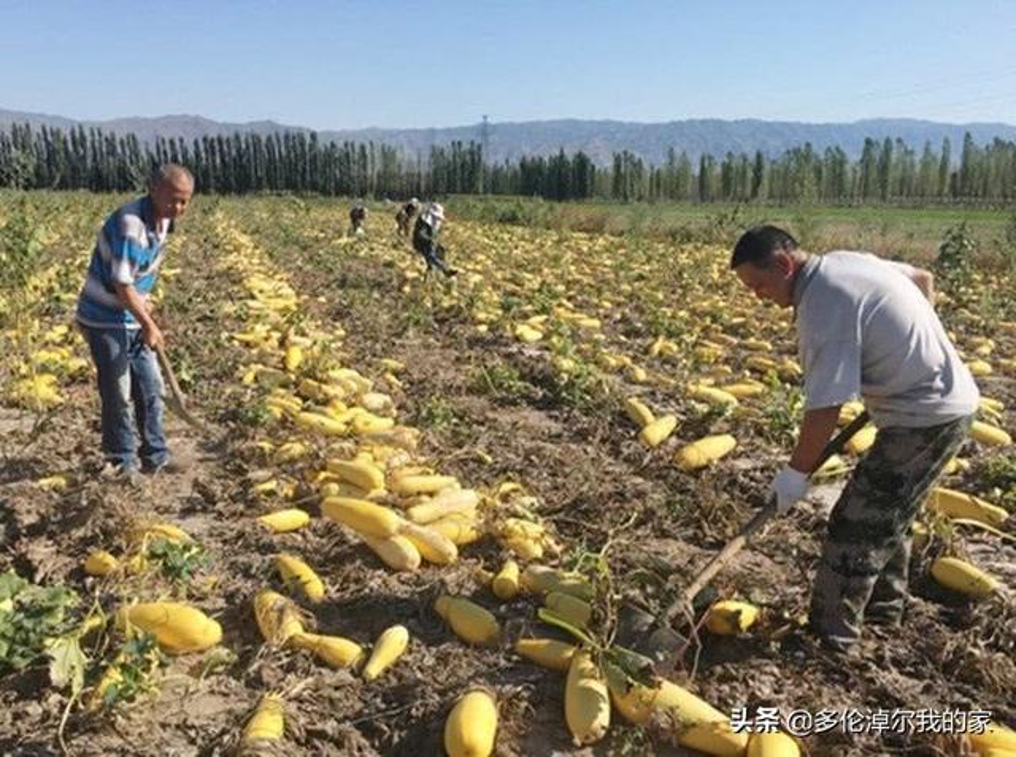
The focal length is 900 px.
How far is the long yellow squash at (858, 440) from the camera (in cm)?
595.3
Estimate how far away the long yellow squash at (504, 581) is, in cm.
416.8
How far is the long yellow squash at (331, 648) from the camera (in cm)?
366.8
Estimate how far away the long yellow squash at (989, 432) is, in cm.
641.0
